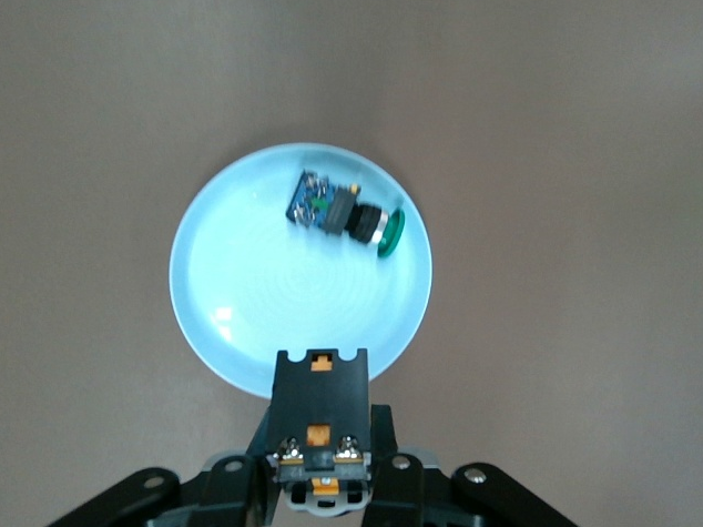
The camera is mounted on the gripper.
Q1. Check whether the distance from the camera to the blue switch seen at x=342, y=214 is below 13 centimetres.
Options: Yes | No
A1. No

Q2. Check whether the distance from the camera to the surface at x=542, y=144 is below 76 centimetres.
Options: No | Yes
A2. Yes

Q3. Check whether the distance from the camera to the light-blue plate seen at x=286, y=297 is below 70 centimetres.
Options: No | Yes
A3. Yes

